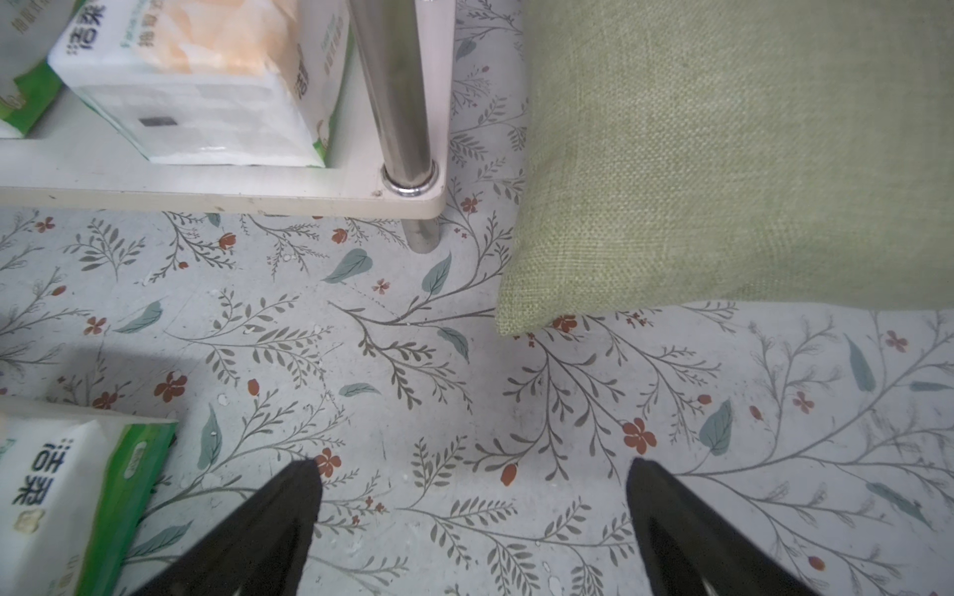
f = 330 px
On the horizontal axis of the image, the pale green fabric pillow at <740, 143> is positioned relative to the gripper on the right.
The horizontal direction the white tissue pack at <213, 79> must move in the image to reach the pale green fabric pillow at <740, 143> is right.
